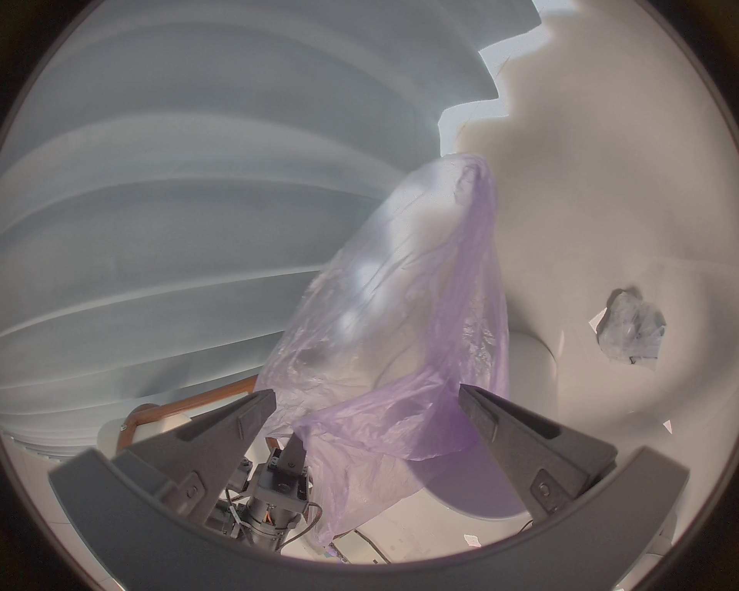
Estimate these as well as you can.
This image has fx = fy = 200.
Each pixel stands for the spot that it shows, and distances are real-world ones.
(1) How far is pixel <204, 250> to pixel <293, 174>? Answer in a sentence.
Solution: A straight line from pixel <204, 250> to pixel <293, 174> would be 175 millimetres long.
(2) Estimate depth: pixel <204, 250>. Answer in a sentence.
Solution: Pixel <204, 250> has a depth from the camera of 228 millimetres.
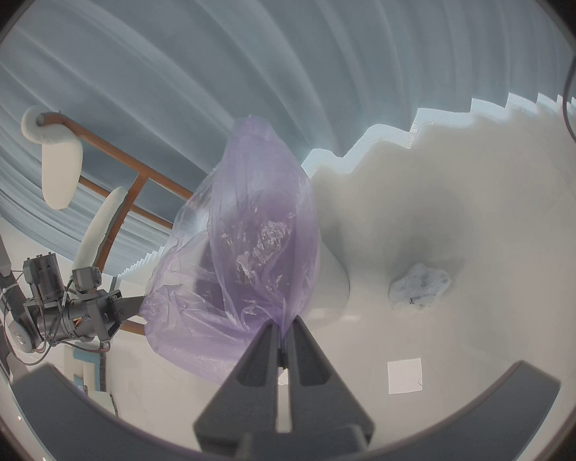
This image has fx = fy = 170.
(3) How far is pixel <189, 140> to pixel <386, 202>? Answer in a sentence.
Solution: A straight line from pixel <189, 140> to pixel <386, 202> would be 565 millimetres long.
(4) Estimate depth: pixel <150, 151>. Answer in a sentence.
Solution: Pixel <150, 151> has a depth from the camera of 378 millimetres.
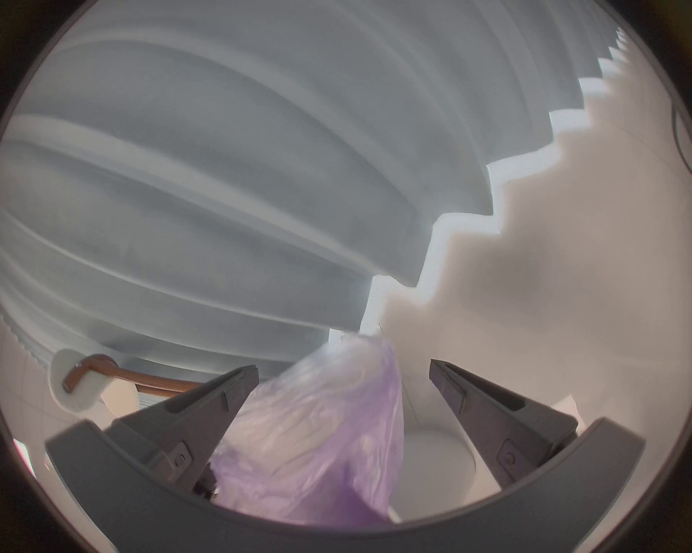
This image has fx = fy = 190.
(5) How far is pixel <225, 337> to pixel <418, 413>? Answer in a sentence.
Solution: A straight line from pixel <225, 337> to pixel <418, 413> would be 467 millimetres long.
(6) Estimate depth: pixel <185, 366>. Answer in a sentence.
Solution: Pixel <185, 366> has a depth from the camera of 429 millimetres.
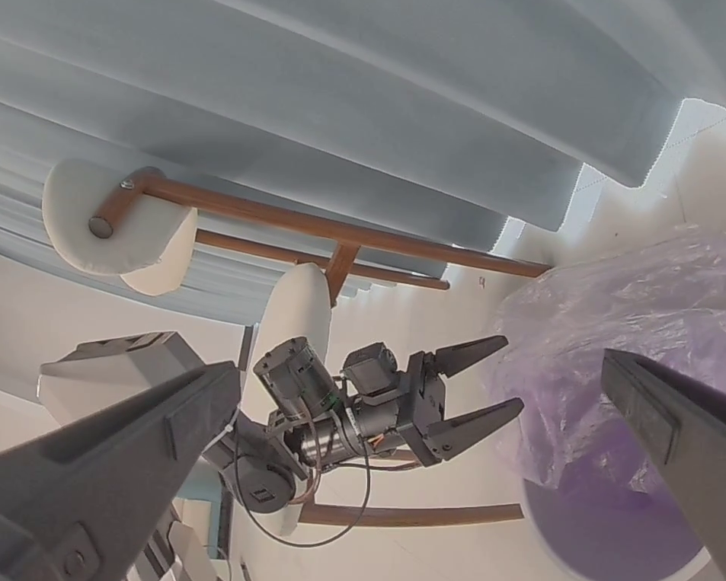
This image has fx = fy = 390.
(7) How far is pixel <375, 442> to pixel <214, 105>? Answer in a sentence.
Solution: A straight line from pixel <375, 442> to pixel <214, 105> would be 411 millimetres long.
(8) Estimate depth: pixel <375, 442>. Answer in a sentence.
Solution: Pixel <375, 442> has a depth from the camera of 335 millimetres.
